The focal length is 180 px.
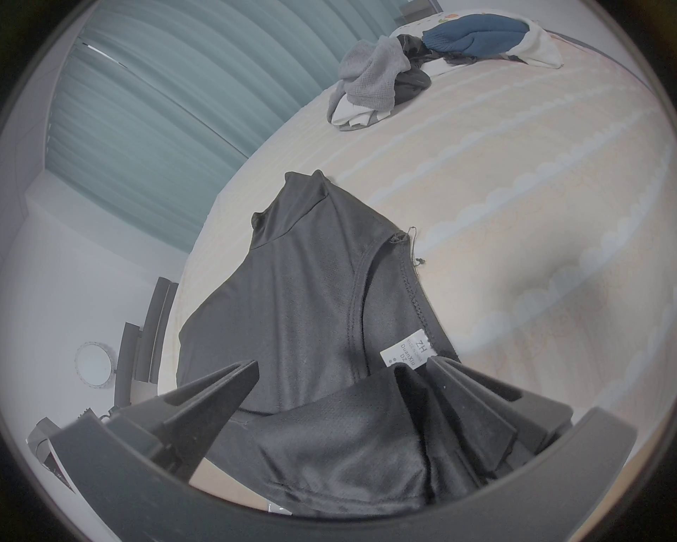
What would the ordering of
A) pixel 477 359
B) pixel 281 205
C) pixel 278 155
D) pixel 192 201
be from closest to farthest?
pixel 477 359, pixel 281 205, pixel 278 155, pixel 192 201

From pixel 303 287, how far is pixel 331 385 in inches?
3.80

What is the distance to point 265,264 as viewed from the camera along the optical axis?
0.826 ft

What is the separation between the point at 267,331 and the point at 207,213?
204.1 centimetres

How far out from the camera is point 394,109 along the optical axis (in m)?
0.24

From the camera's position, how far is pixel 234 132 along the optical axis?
3.475 feet

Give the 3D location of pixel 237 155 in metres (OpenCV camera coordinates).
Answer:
(-0.811, -0.933, 1.212)

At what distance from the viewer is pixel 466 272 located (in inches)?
4.21

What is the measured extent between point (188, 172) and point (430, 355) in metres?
2.01

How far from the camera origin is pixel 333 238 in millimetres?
185

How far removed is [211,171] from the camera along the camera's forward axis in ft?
4.15

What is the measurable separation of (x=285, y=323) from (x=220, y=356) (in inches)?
6.43

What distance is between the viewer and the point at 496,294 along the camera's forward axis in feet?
0.30

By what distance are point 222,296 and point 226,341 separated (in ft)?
0.33

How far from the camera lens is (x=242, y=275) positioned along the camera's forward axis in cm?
28.9

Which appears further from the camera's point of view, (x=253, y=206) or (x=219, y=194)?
(x=219, y=194)

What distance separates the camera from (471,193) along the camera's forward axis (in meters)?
0.12

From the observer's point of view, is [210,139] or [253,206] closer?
[253,206]

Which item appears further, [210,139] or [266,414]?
[210,139]

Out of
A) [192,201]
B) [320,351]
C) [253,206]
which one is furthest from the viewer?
[192,201]

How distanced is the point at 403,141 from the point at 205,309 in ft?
1.55

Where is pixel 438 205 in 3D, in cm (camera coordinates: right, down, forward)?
(8.4, -5.5, 13.8)

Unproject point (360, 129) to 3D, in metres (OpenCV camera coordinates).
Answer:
(0.039, -0.245, 0.269)
